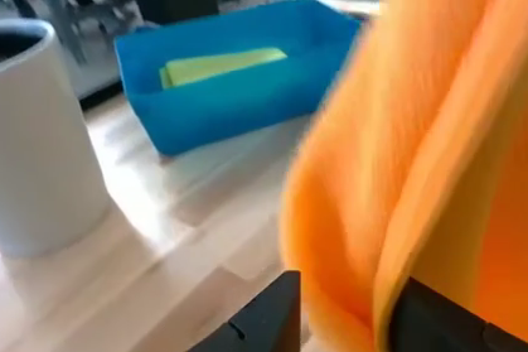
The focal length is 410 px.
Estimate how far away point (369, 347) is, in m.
0.099
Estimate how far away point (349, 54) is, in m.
0.416
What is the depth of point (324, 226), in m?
0.108
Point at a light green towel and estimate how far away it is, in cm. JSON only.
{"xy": [187, 71], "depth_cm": 48.8}
